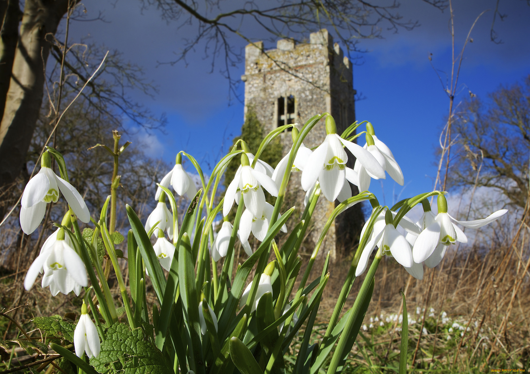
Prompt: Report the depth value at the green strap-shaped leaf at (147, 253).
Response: Roughly 9.0 inches.

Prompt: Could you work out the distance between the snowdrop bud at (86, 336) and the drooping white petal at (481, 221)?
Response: Roughly 7.8 inches.

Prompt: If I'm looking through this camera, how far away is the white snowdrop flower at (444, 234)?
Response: Roughly 8.0 inches.

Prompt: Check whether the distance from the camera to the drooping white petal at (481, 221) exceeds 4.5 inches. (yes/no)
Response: Yes.

